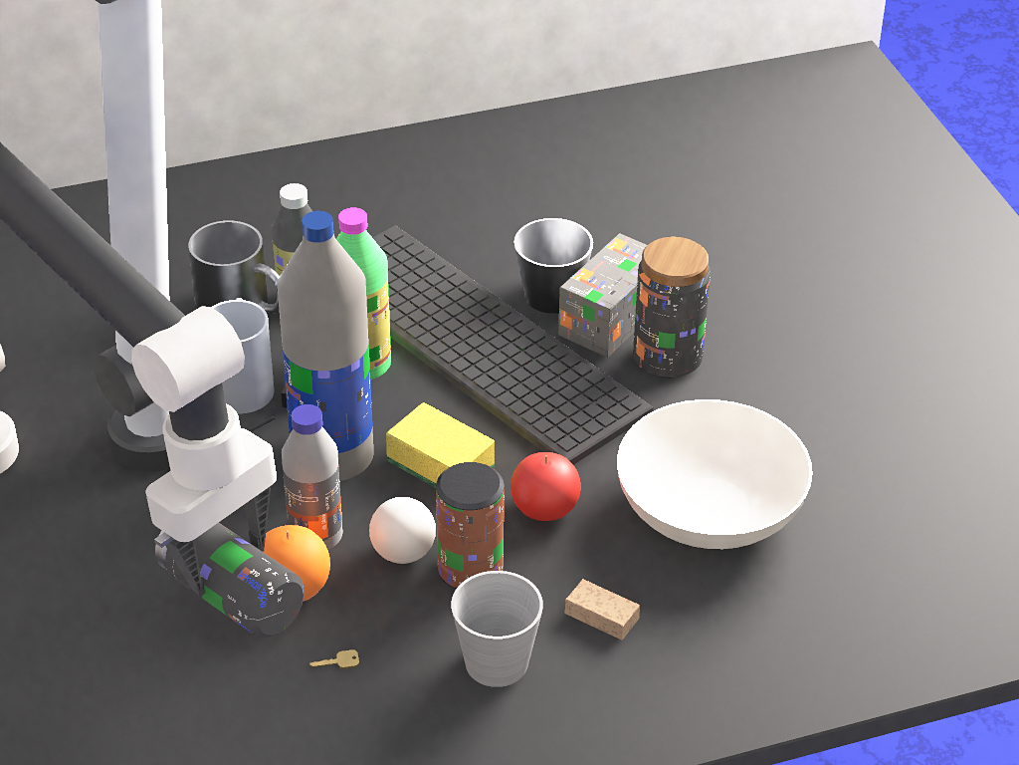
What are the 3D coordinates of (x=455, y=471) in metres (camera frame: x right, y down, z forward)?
(-0.053, 0.087, 2.082)

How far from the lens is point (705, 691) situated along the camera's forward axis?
80.12 inches

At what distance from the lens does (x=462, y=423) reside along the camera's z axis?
225.3 cm

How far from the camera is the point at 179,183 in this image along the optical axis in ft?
8.641

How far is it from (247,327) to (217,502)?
19.50 inches

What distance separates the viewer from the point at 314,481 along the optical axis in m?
2.102

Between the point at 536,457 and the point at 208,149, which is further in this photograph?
the point at 208,149

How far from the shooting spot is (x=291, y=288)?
2.095 metres

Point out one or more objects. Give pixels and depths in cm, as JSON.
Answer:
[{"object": "ball", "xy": [402, 530], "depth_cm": 211.2}, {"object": "bottle", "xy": [327, 341], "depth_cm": 211.6}]

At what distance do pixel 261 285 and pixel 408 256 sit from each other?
190 mm

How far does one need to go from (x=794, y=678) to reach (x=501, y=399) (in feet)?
1.547

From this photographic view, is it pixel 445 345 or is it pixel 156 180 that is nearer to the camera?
pixel 156 180

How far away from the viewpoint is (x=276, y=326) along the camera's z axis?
2.432m

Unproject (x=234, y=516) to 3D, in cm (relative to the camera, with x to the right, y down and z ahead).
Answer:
(-28.4, 13.8, 220.5)

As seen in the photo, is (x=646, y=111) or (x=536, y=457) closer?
(x=536, y=457)

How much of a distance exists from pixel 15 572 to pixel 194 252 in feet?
1.483

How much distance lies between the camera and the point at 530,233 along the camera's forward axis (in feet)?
8.054

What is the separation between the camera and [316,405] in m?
2.173
